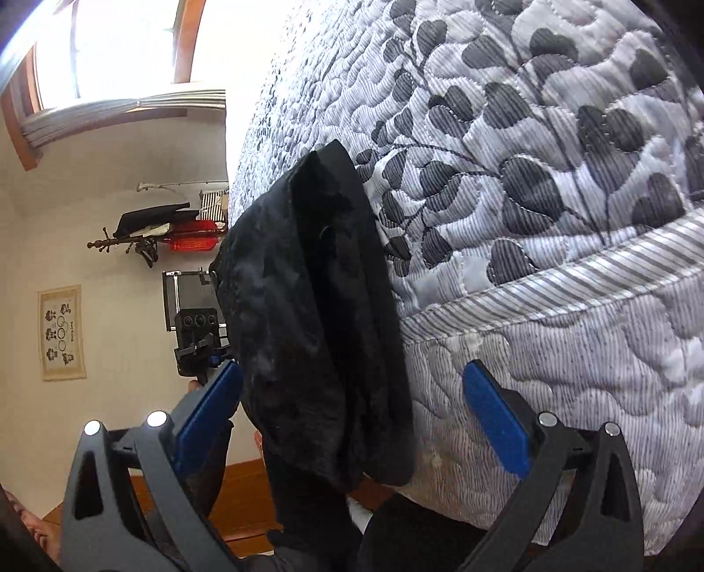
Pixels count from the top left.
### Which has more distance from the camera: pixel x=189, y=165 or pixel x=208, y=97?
It's pixel x=189, y=165.

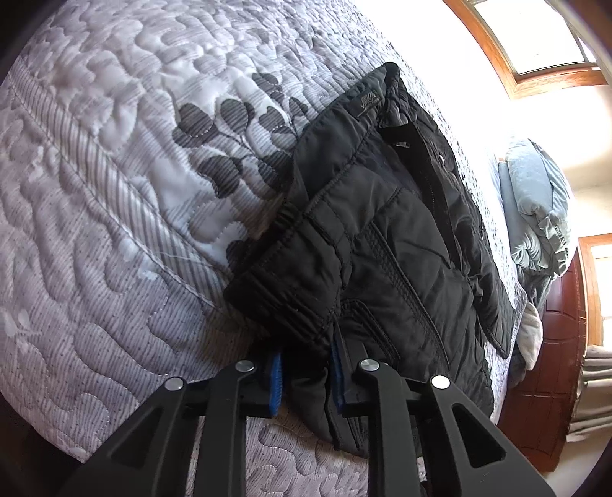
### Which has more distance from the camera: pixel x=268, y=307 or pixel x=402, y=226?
It's pixel x=402, y=226.

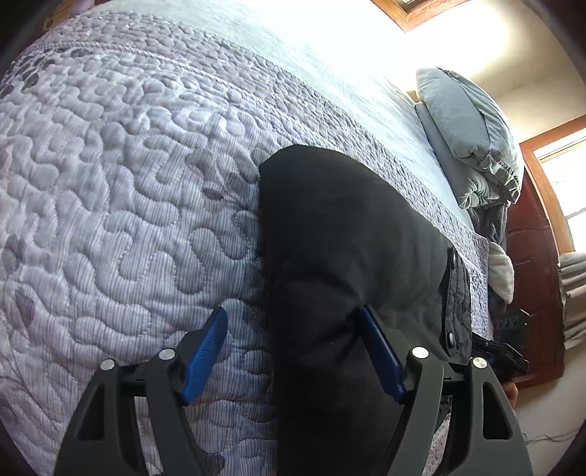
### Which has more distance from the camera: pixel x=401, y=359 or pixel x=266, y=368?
It's pixel x=266, y=368.

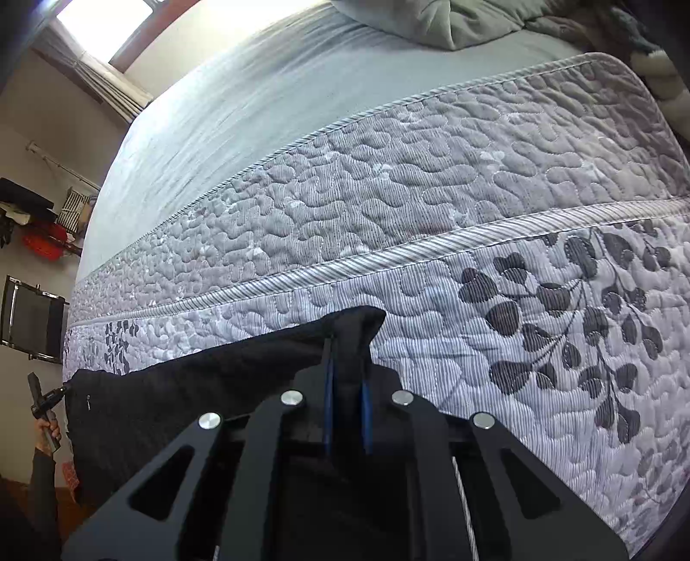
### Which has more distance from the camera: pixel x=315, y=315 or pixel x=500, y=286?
It's pixel x=315, y=315.

